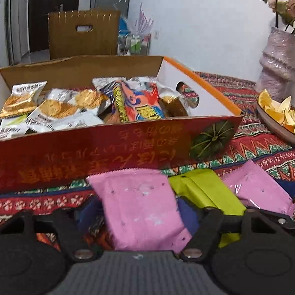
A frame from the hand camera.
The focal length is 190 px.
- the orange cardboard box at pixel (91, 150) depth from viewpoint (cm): 14.6
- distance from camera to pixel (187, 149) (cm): 19.0
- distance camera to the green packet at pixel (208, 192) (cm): 16.1
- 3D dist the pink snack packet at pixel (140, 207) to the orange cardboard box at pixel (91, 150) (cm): 6.0
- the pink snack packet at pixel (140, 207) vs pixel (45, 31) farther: pixel (45, 31)
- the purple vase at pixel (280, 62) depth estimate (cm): 40.9
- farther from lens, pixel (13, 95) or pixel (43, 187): pixel (13, 95)
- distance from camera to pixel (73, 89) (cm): 31.5
